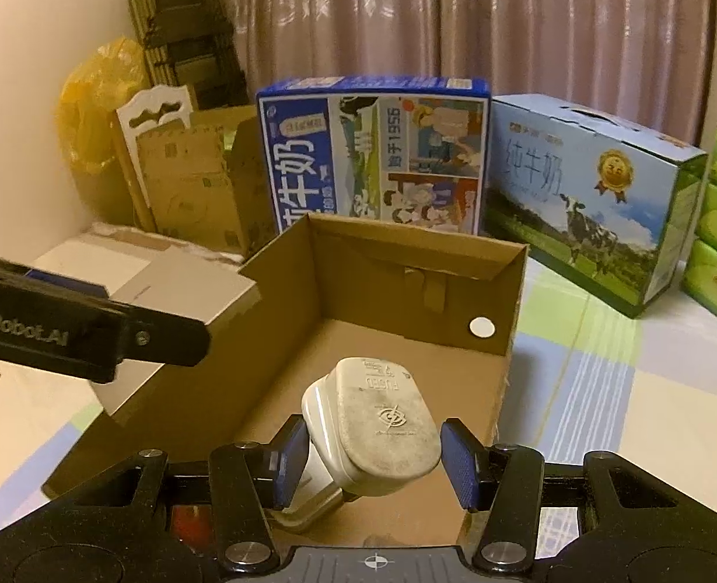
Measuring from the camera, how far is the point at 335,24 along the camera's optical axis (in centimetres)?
141.6

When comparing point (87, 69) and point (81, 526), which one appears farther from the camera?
point (87, 69)

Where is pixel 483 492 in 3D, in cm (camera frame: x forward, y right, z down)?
(8.8, 2.8, 4.5)

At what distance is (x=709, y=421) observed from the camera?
31.2 centimetres

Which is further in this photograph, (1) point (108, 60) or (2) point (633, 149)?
(1) point (108, 60)

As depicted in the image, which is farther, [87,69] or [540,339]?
[87,69]

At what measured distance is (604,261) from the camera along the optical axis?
453 mm

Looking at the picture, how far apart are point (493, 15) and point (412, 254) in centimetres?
116.5

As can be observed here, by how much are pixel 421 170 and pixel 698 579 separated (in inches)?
19.71

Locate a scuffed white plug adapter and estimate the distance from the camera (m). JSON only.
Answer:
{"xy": [376, 426], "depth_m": 0.123}

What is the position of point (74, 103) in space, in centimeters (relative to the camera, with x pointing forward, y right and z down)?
(113.1, -94.2, -64.0)

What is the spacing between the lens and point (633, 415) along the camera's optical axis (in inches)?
13.26

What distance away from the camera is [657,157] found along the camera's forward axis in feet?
1.14

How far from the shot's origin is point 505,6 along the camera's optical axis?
109.9 cm

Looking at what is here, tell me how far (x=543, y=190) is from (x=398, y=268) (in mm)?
238

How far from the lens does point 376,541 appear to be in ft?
0.89

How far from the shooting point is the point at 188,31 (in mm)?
1491

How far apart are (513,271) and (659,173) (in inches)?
7.74
